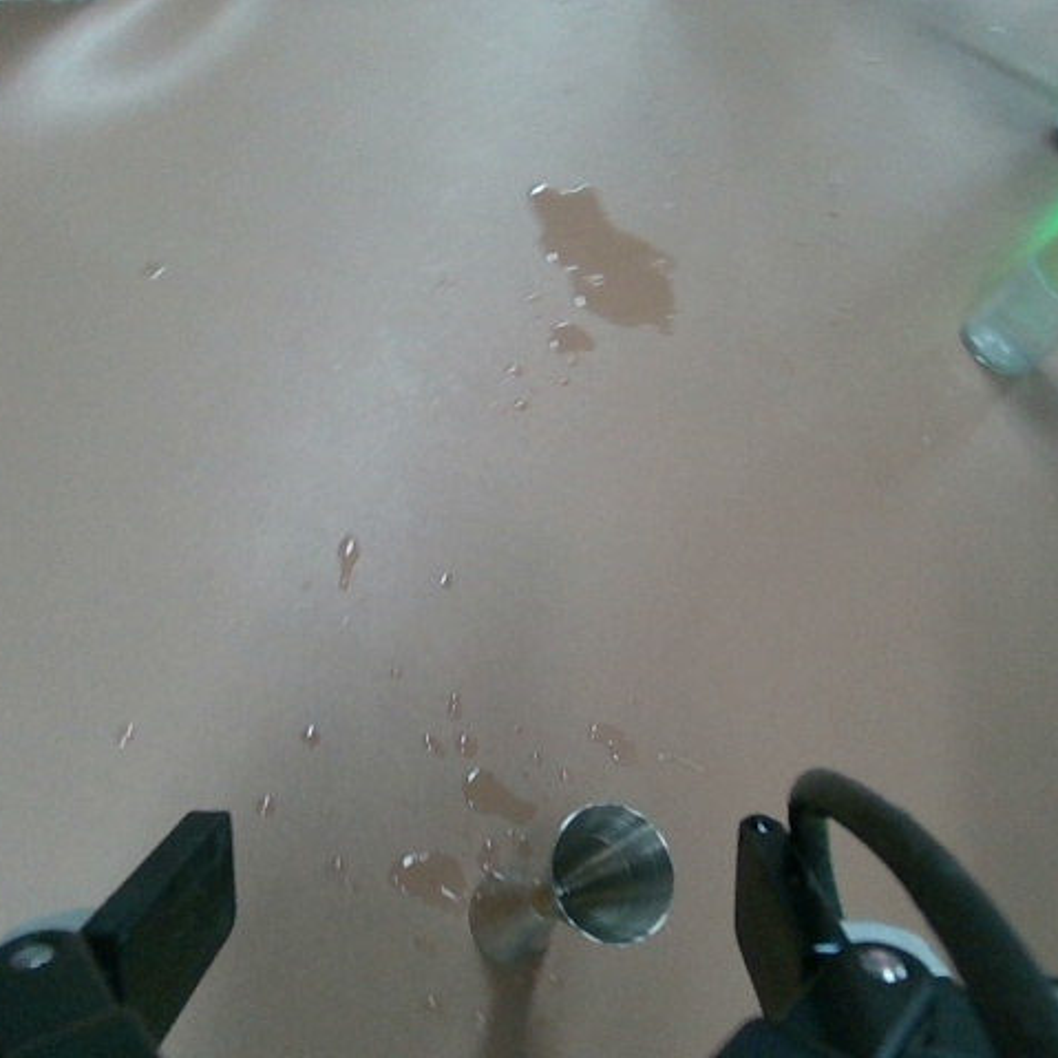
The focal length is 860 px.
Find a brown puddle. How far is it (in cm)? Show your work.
Position in the image: (617, 272)
Opposite edges: (530, 198), (670, 320)
Size in the image = sqrt((670 - 530)^2 + (320 - 198)^2) = 186 px
Physical size: about 14.5 cm
Distance from the camera = focal length * physical size / size in the image = 860 * 14.5 / 186 = 67.0 cm
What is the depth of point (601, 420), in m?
0.566
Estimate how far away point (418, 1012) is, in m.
0.362
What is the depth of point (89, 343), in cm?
46.8
